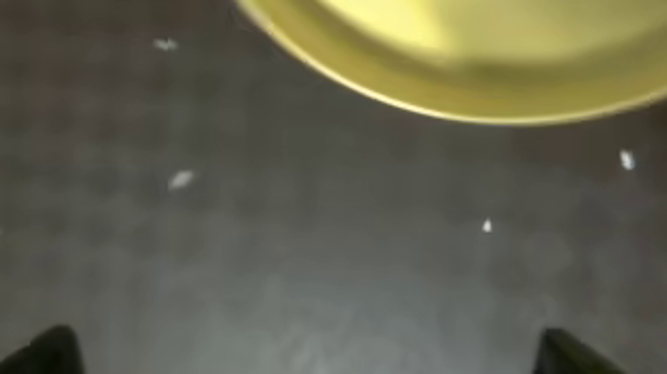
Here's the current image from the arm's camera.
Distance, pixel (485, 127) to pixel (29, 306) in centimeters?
About 16.6 cm.
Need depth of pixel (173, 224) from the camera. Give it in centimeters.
About 22.5 cm.
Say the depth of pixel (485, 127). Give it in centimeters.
About 19.8 cm.
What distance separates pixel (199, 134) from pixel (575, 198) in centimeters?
About 11.3 cm.
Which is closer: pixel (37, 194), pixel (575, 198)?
Pixel (575, 198).
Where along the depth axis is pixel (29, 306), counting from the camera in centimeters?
About 24.2 cm.
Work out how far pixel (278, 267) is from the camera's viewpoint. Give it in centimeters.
About 21.8 cm.
